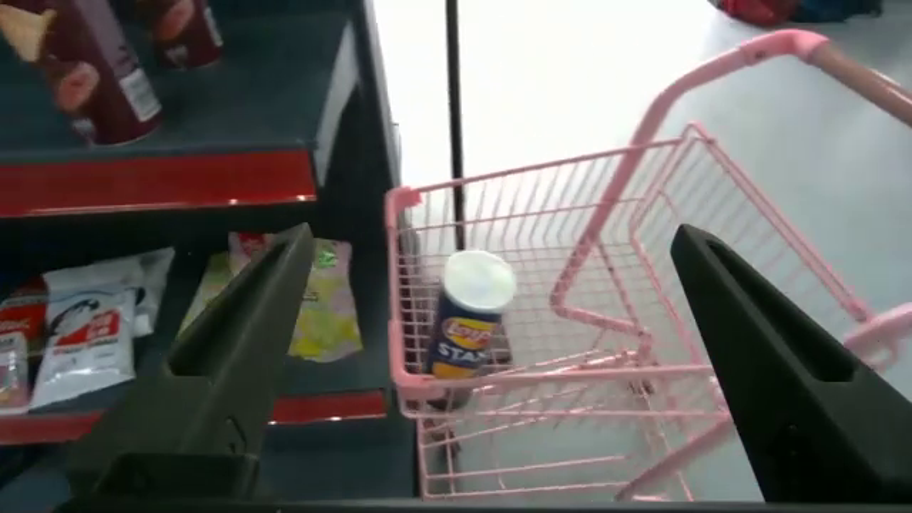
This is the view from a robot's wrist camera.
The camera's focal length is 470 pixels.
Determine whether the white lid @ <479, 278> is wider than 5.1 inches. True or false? false
